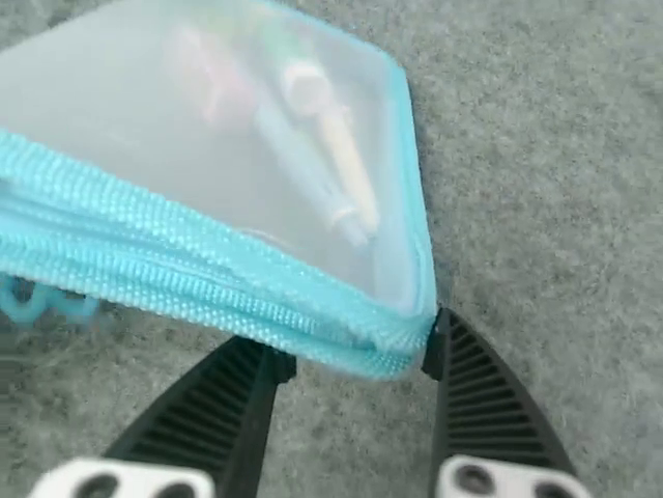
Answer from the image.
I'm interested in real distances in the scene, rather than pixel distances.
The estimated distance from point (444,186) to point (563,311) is 9 centimetres.
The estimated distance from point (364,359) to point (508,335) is 13 centimetres.
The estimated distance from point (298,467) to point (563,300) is 15 centimetres.
